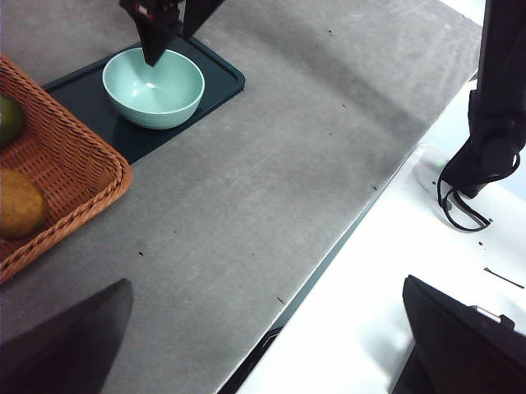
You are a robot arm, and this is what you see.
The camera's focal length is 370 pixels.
**Question:** If we drive the gripper forward 20 inches, do the fingertips stop short of the point where they'd be even with the orange-brown fruit near x=16, y=201?
**Answer:** No

**Question:** After the gripper moves 5.6 inches in its pointing direction, are the fingertips short of the point level with the basket near x=66, y=164?
**Answer:** Yes

**Question:** is the orange-brown fruit near x=16, y=201 sitting to the right of the fingers?
**Answer:** No

**Question:** Looking at this image, would you say the basket near x=66, y=164 sits to the right of the gripper?
**Answer:** No

